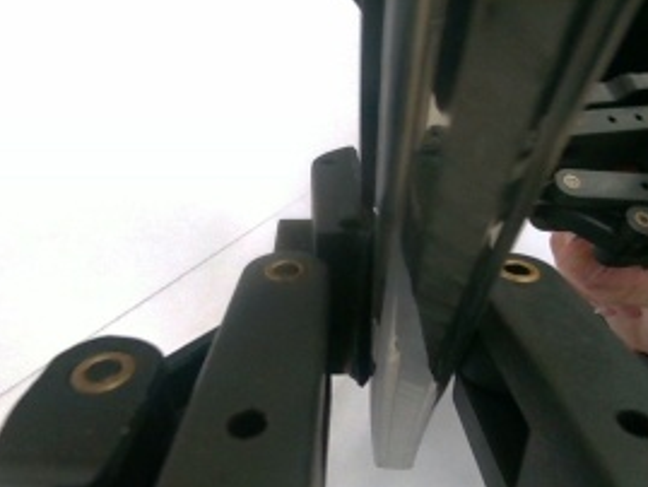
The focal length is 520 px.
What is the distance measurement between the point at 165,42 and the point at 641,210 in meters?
0.275

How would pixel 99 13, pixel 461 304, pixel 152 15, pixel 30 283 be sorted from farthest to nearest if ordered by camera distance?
1. pixel 152 15
2. pixel 99 13
3. pixel 30 283
4. pixel 461 304

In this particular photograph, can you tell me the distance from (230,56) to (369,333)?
298 millimetres

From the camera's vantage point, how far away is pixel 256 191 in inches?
11.84

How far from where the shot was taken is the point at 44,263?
8.31 inches

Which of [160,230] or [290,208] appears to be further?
[290,208]

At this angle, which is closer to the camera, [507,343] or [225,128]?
[507,343]

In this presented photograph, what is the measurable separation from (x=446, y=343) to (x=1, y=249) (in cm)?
19.2

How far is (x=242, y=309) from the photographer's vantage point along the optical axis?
0.240 feet

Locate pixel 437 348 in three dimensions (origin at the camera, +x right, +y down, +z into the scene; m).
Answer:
(0.017, 0.016, 0.077)

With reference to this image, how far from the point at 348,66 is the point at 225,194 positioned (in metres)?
0.204

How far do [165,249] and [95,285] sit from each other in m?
0.038

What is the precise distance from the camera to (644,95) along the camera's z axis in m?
0.180

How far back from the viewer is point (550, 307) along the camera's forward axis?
0.072m

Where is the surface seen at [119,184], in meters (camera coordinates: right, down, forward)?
(-0.097, -0.028, 0.249)

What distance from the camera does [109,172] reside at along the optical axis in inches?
9.83

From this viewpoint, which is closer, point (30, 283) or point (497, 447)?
point (497, 447)

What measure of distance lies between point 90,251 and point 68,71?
4.06 inches

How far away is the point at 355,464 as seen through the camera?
9.91 inches

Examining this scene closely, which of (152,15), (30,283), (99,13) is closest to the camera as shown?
(30,283)

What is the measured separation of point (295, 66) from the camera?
15.23 inches

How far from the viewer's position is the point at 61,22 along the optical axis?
0.277m

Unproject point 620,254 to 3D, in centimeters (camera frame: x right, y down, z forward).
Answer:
(9.0, 0.3, 15.5)
